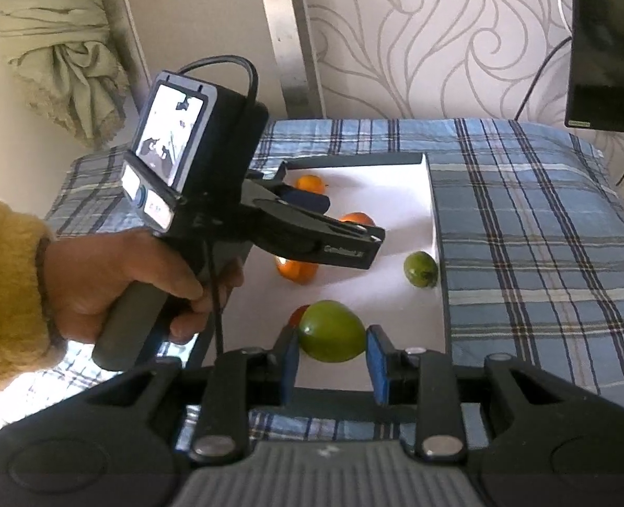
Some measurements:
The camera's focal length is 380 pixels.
Input: How do the spot at pixel (141, 506) and the spot at pixel (206, 298) compare, which is closer to the camera?
Output: the spot at pixel (141, 506)
Input: How far is the spot at pixel (567, 71) from me, looking through this camera (centimetres)?
Output: 54.6 centimetres
Input: How far off is the spot at pixel (219, 7) from whoever took this picture (centimetres)?
Output: 58.2 centimetres
Input: From the camera, how far is the spot at pixel (351, 322) (centimetres)?
Output: 14.4 centimetres
